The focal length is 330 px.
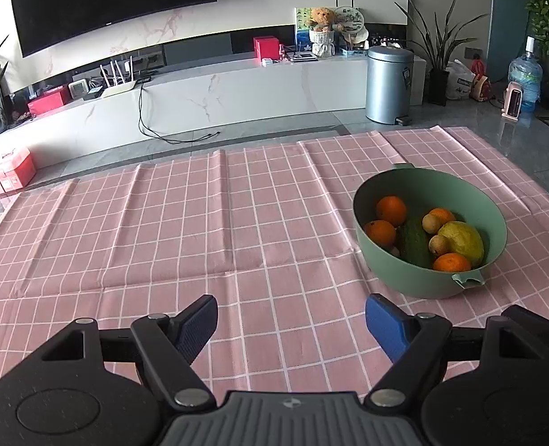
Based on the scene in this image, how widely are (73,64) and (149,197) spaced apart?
65.94 inches

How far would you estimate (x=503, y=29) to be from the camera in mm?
1787

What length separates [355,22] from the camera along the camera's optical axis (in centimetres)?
166.5

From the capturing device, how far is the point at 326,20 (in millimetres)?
1614

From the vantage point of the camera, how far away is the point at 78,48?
1513mm

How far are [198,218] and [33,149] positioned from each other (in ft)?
5.792

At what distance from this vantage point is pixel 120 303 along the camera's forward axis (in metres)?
0.389

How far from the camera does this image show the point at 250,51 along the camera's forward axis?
1816 mm

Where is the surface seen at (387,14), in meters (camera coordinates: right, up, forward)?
(0.694, 1.313, 1.703)

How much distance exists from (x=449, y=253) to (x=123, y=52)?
6.436 feet

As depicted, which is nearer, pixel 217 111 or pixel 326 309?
pixel 326 309

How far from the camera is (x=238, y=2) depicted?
1.563 m

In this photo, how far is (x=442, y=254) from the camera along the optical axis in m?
0.347

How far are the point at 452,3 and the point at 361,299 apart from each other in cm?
211.1

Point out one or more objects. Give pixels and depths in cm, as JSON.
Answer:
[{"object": "pink checked cloth", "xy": [245, 236], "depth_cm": 47.2}]

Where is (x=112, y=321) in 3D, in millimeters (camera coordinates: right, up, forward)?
(-203, -122, 369)

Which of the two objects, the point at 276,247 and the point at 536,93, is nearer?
the point at 276,247

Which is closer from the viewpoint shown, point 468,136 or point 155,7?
point 468,136
